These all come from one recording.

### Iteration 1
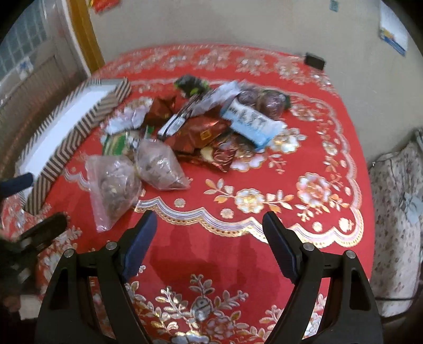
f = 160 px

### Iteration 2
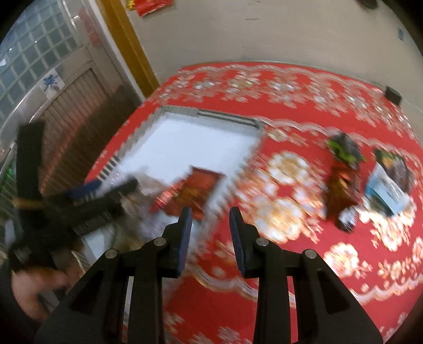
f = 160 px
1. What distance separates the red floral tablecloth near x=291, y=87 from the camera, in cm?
31.3
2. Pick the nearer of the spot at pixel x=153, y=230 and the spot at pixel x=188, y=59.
spot at pixel x=153, y=230
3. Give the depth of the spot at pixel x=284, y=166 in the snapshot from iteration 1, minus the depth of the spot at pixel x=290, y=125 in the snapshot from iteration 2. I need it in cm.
-6.7
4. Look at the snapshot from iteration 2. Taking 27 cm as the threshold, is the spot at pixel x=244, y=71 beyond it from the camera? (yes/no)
Yes.
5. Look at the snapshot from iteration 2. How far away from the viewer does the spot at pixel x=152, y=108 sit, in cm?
39.5
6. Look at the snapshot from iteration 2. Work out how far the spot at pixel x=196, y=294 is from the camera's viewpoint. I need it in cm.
15.3
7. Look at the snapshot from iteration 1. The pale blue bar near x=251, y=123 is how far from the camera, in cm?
18.5
